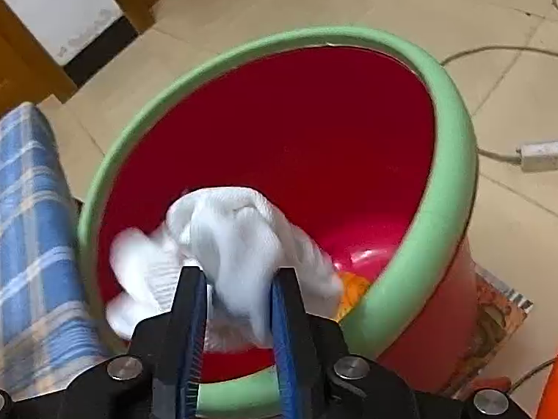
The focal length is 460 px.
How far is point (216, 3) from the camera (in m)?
1.769
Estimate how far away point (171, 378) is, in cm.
7.6
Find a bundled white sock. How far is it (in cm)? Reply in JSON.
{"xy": [231, 232], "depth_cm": 12.2}
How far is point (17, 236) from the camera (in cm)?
28.2
